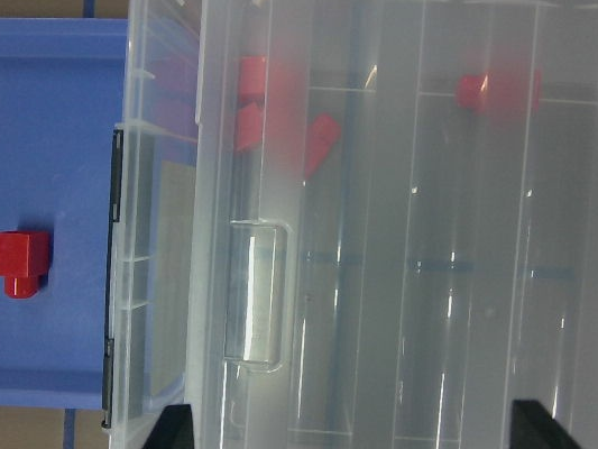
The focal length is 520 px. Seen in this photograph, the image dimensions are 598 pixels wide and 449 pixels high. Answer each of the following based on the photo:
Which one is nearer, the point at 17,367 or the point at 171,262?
the point at 171,262

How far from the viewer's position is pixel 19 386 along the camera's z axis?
1.542 feet

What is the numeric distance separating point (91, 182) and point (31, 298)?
121mm

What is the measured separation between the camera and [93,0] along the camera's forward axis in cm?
47.0

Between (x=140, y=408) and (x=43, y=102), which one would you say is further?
(x=43, y=102)

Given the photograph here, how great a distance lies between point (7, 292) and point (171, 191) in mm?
223

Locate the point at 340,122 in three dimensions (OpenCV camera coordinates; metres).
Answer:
(0.036, -0.089, 0.455)

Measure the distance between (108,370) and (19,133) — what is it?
10.87 inches

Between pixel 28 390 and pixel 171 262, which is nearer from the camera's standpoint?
pixel 171 262

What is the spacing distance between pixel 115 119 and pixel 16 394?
26.0 centimetres

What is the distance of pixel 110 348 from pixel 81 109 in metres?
0.256

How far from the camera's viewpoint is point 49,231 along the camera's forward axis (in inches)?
18.88

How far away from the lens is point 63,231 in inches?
18.85

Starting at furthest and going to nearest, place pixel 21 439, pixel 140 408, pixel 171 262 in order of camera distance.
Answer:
pixel 21 439 > pixel 171 262 > pixel 140 408

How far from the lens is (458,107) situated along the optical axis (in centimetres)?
44.7

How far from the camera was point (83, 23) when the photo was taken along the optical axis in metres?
0.443

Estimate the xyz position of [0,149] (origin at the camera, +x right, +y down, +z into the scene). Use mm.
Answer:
(-272, -68, 478)

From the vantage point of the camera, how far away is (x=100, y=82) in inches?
18.50

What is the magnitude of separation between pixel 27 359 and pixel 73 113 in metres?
0.231

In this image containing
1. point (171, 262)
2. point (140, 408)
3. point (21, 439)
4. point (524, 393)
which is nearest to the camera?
point (140, 408)

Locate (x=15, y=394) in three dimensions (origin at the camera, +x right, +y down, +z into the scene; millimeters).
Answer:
(-252, 151, 465)

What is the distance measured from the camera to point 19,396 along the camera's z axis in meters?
0.465

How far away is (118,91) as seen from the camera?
47.0cm
